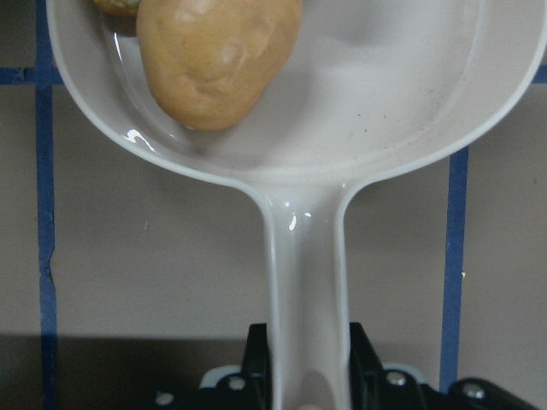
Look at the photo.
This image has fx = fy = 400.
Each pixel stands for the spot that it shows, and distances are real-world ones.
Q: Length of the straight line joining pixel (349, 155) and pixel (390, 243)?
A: ~6.1cm
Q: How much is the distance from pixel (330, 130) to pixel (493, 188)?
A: ~10.1cm
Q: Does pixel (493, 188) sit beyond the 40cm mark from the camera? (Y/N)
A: N
